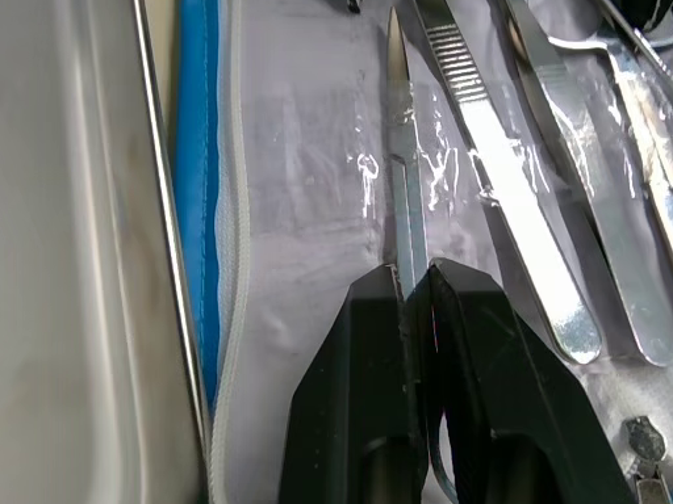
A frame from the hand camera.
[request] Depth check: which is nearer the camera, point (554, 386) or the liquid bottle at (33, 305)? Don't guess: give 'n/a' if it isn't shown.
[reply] n/a
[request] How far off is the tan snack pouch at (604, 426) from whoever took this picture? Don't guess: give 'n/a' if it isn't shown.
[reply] n/a
[request] Point to any tweezers. Don't guess: give 'n/a' if it isn't shown.
[reply] (406, 173)
[request] I'd like the distance from the camera to point (522, 284).
[reply] 10.9 centimetres
[request] Point (249, 481) from point (657, 16), distance?
[reply] 15.6 centimetres
